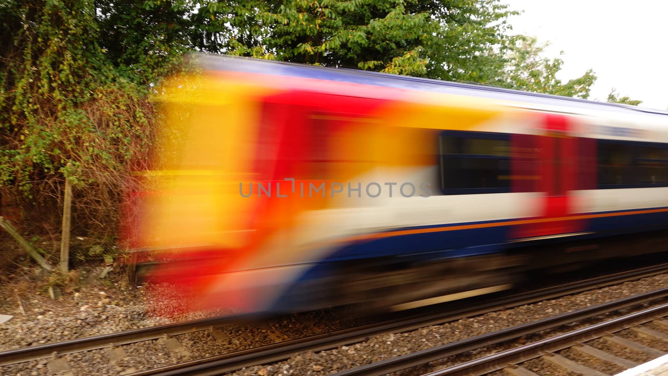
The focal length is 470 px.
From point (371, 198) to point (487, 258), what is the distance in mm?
2097

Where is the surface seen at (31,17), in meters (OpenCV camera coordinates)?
(-4.96, -2.80, 7.64)

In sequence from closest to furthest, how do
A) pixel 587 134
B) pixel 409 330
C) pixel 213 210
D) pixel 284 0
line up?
pixel 213 210 < pixel 409 330 < pixel 587 134 < pixel 284 0

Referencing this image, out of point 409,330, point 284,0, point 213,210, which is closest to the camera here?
point 213,210

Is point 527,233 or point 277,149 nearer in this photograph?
point 277,149

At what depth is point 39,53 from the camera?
7656mm

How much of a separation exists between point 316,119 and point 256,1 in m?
7.21

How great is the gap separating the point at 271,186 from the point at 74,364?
8.69 ft

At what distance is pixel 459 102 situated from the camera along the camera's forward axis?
5.52 meters

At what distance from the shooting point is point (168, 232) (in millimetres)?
4453

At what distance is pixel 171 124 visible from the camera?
5.37 metres

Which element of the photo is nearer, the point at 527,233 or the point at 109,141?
the point at 527,233

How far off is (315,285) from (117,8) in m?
8.20

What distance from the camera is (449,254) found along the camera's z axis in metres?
5.50

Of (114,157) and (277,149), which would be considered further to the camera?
(114,157)

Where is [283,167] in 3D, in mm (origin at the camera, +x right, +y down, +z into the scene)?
(-480, -189, 4406)

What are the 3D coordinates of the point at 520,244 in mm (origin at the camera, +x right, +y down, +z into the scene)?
(2434, 740, 6070)

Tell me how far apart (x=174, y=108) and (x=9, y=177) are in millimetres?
3577

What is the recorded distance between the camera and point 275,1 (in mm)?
10766

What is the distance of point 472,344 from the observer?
494 centimetres

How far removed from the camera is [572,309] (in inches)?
245

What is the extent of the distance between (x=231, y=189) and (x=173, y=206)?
610mm

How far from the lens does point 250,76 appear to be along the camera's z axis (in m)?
4.48
